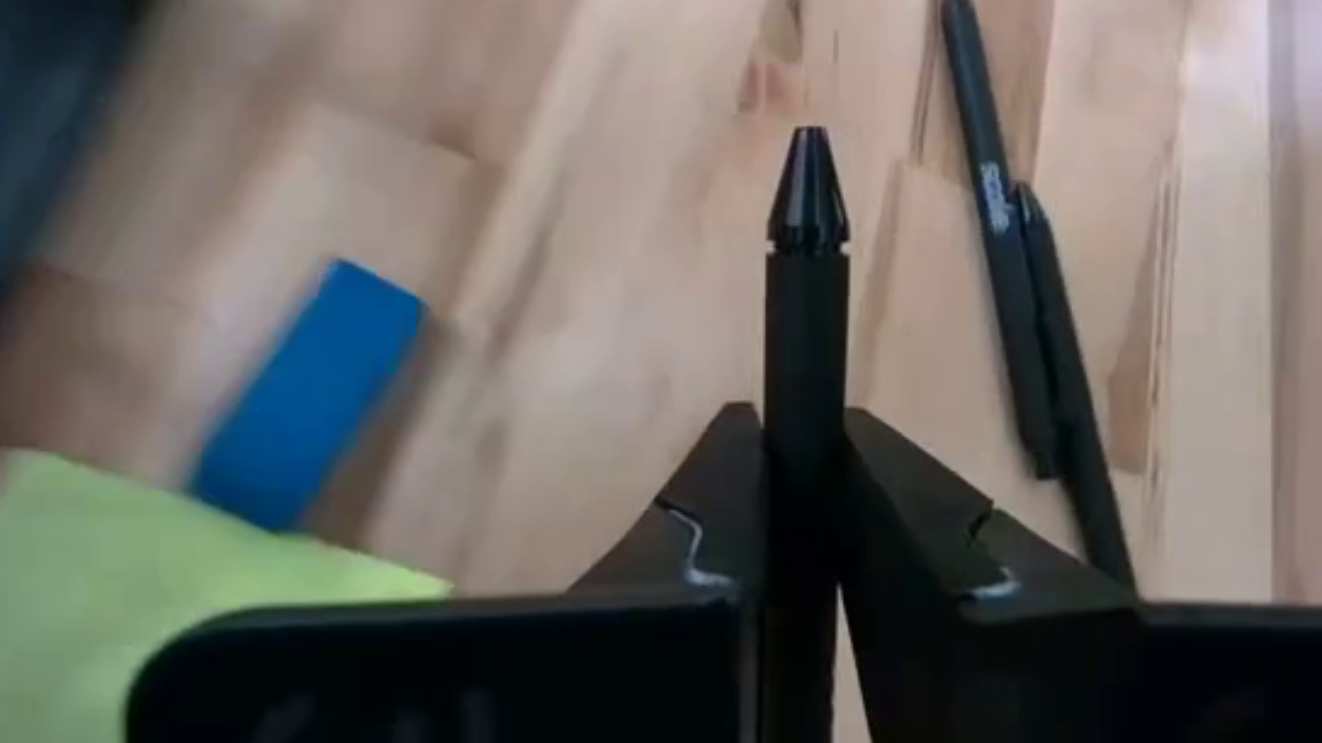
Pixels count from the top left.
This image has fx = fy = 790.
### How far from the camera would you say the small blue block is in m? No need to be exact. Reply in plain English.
The small blue block is at a depth of 0.15 m.

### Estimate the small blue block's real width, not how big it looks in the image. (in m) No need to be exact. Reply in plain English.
The real-world width of the small blue block is close to 0.02 m.

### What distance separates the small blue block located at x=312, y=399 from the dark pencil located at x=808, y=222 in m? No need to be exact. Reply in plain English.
A string stretched from the small blue block located at x=312, y=399 to the dark pencil located at x=808, y=222 would measure 0.11 m.

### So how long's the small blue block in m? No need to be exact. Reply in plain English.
In the real world, the longest dimension of the small blue block is about 0.05 m.

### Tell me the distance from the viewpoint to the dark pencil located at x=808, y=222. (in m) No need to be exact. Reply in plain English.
Seen from the camera, the dark pencil located at x=808, y=222 lies at a depth of 0.09 m.

